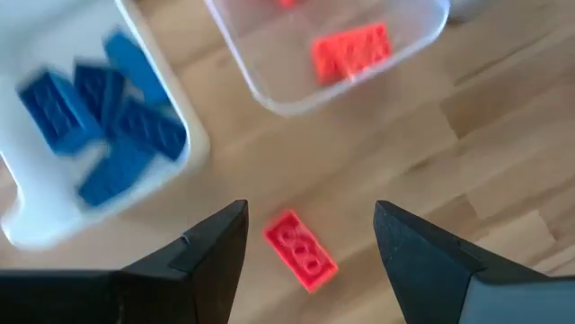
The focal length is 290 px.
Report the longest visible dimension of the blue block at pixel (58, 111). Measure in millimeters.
approx. 62 millimeters

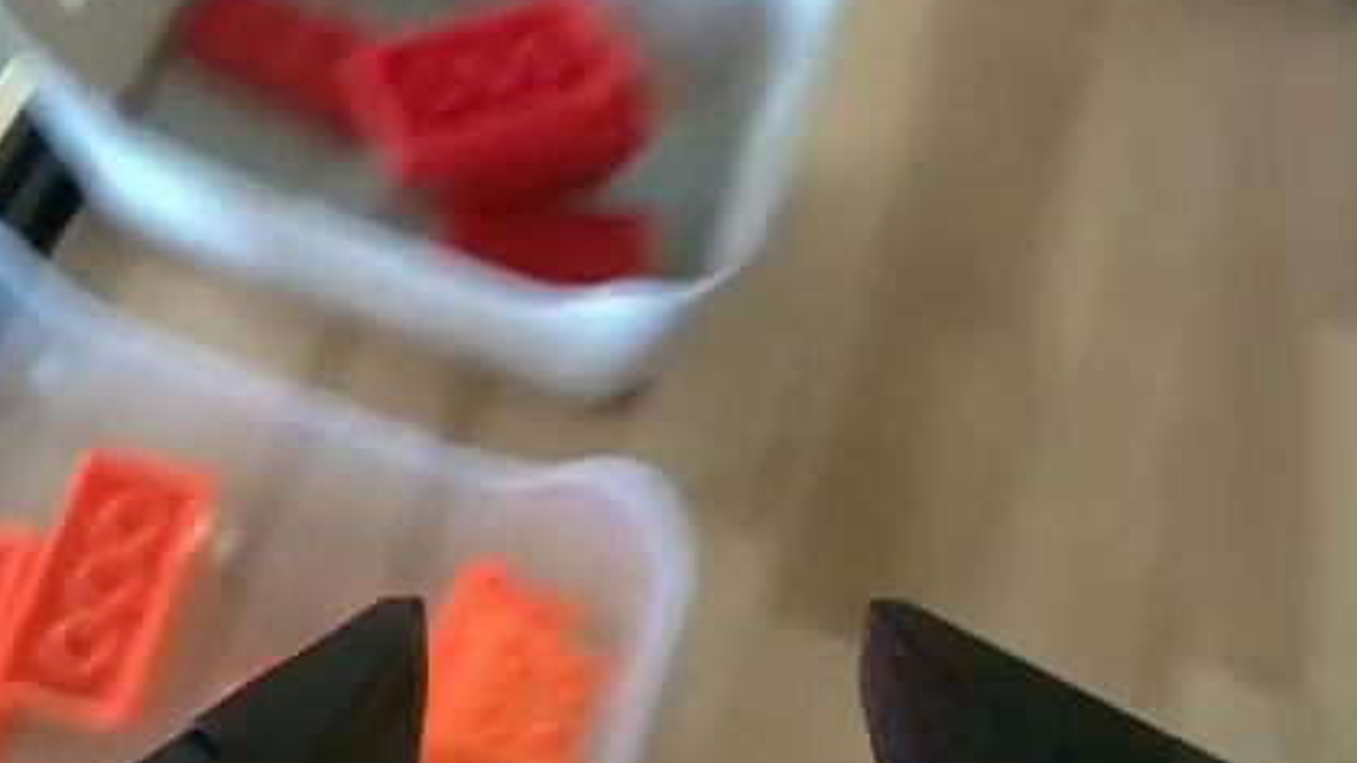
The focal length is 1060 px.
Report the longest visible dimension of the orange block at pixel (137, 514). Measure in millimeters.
approx. 64 millimeters

